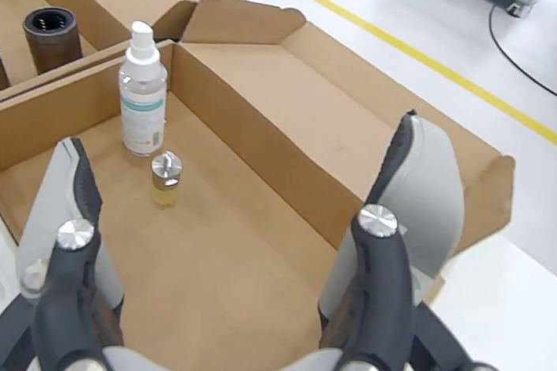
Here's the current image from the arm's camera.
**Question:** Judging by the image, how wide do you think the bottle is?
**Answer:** 3.9 centimeters

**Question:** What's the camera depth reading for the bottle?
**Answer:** 31.8 centimeters

